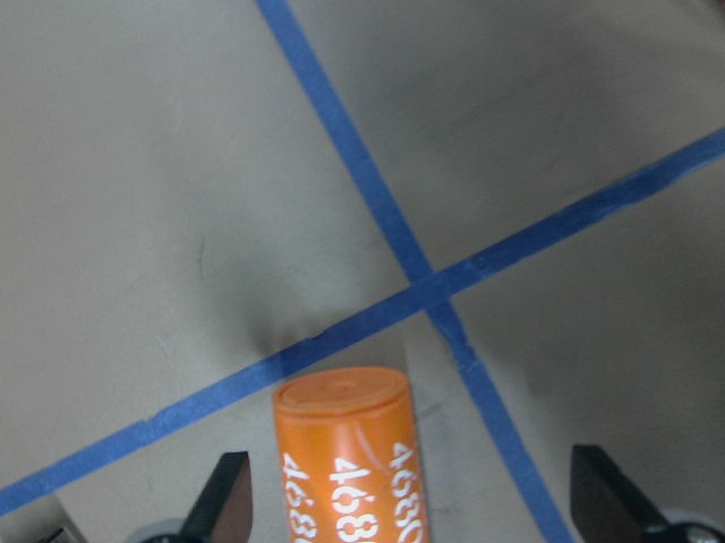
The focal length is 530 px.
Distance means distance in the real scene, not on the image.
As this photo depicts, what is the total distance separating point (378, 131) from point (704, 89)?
0.11 metres

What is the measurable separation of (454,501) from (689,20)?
0.19m

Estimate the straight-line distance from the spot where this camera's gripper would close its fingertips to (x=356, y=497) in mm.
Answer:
19

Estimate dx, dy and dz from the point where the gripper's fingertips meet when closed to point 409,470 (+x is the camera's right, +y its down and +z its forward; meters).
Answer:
(0.001, 0.003, 0.002)

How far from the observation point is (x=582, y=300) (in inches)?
7.46

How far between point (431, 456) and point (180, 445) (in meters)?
0.10

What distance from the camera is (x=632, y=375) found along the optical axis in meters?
0.19

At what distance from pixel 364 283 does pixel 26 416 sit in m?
0.14

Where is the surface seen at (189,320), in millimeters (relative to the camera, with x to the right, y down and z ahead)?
(-66, 18, 198)

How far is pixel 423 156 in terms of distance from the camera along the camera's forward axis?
0.620ft

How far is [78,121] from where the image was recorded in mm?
195

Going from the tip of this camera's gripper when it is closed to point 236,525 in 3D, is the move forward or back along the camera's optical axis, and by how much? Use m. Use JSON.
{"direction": "back", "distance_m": 0.031}

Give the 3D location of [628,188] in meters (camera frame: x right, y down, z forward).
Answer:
(0.093, -0.030, 0.186)

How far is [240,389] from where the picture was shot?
0.652ft

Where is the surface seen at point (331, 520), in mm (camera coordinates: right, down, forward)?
(-10, 72, 153)

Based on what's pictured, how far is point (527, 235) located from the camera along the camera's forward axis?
18.9cm

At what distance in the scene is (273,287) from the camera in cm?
19.5

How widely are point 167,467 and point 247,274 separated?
8.2 cm

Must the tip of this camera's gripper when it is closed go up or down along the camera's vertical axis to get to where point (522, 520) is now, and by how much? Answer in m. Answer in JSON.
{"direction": "down", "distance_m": 0.035}

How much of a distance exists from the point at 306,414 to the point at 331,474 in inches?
0.73

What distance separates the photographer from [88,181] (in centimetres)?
19.6

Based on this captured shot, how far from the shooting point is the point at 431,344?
0.635 feet
